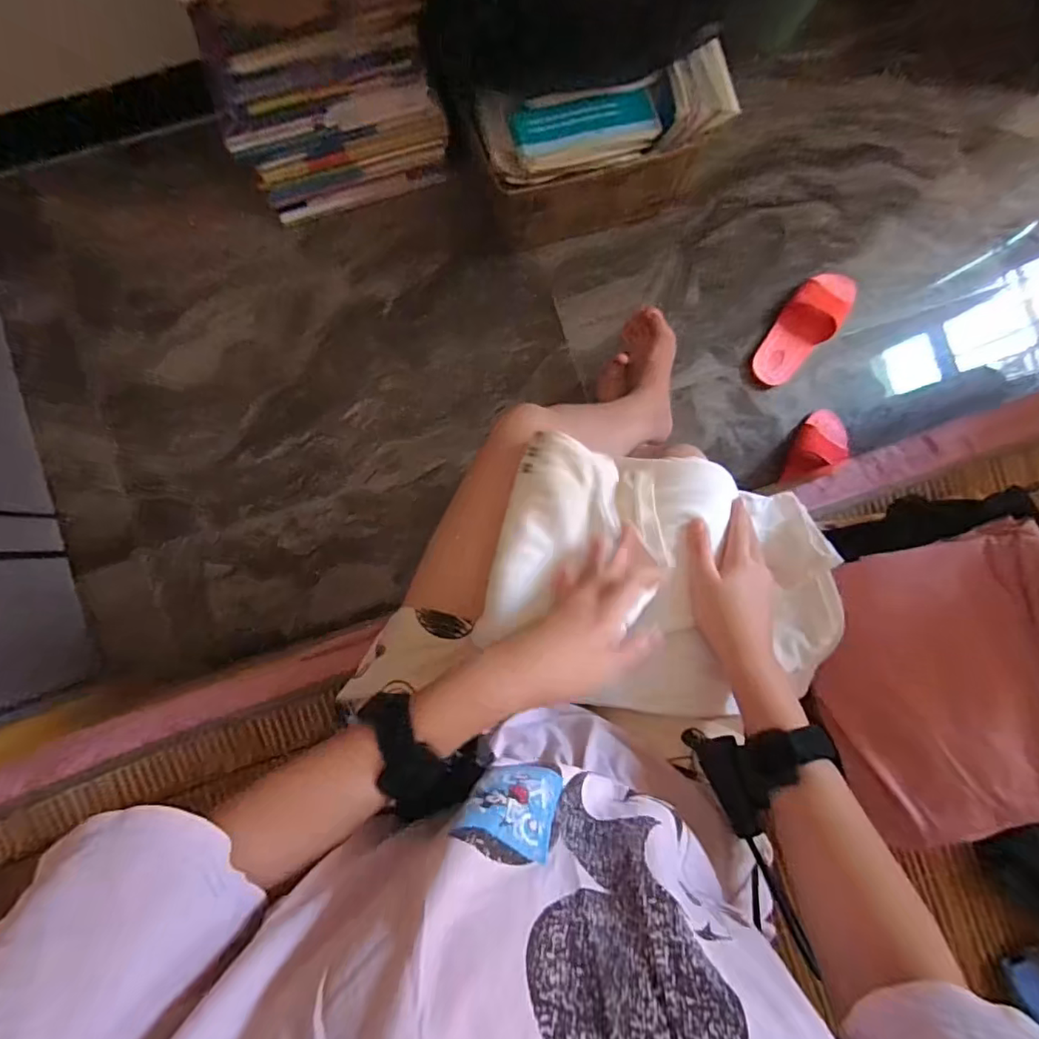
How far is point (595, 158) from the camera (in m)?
0.795
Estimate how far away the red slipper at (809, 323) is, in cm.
96.5
